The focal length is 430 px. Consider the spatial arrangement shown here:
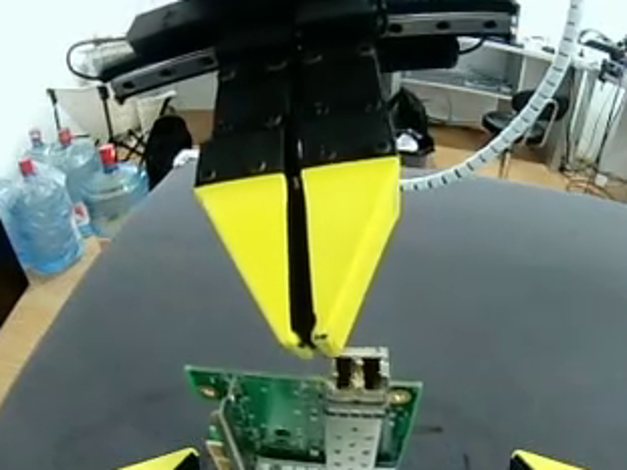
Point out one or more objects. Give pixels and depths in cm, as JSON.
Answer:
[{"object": "card", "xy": [317, 450], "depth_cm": 11.7}]

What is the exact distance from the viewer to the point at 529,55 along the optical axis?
1.988m

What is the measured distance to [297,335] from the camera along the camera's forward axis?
0.316 ft

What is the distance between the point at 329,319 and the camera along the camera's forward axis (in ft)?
0.304

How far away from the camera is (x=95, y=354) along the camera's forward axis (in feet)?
0.979

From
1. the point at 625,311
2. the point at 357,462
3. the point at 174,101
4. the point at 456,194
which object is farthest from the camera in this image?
the point at 174,101

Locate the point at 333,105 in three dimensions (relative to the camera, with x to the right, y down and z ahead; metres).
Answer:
(0.005, -0.036, 0.113)

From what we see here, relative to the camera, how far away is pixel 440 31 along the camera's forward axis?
0.418 ft

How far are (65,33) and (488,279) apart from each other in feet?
8.330

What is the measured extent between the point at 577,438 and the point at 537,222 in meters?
0.282

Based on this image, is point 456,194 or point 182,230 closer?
point 182,230

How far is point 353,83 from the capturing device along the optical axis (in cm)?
11.5

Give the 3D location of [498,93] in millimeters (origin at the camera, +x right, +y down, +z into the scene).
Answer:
(1025, -841, 2169)

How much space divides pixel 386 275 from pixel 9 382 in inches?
54.88

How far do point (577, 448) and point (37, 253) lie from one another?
183.4 centimetres

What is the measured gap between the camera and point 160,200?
0.492 metres

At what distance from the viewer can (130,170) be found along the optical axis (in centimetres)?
143.2
